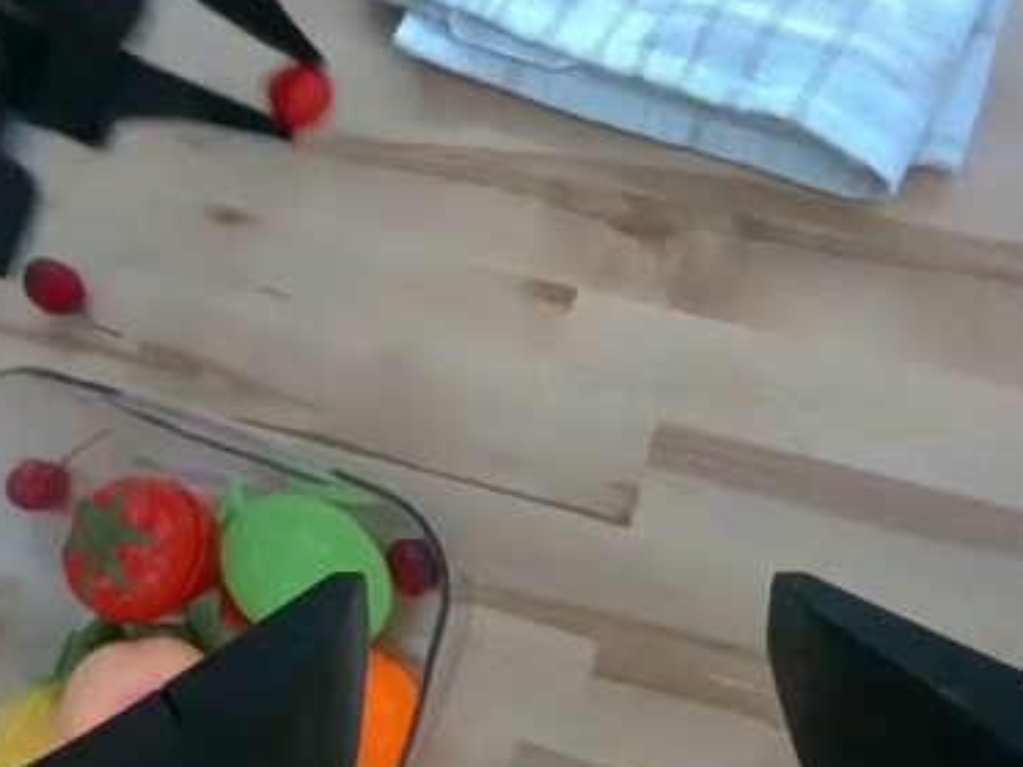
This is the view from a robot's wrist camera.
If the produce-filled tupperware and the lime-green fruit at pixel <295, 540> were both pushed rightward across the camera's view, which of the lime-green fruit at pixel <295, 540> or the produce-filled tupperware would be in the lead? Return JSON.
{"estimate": "the lime-green fruit"}
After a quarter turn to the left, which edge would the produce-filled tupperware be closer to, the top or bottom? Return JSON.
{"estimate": "bottom"}
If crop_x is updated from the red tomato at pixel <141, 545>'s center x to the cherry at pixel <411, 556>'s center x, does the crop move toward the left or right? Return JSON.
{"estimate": "right"}
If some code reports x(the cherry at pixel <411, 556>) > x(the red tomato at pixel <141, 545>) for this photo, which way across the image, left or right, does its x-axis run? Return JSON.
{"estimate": "right"}
